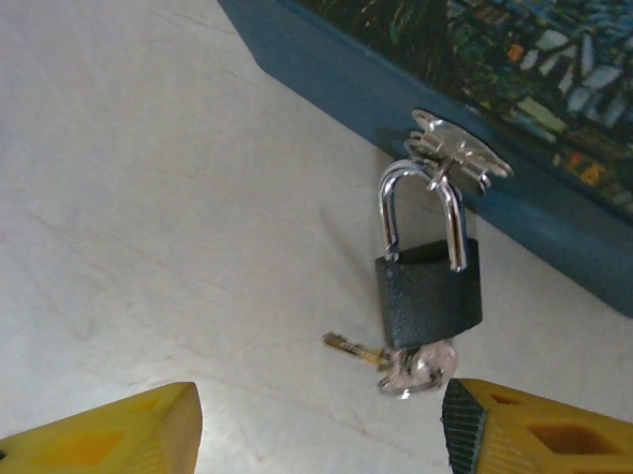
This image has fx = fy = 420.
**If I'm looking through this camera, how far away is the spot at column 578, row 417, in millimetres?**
roughly 70mm

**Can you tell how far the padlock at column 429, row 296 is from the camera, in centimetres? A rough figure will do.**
roughly 12cm

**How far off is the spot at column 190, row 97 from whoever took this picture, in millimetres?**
roughly 161mm

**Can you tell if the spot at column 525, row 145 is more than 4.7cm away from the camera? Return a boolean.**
true

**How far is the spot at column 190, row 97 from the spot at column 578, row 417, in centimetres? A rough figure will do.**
roughly 15cm

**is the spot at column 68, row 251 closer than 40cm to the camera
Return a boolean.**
true

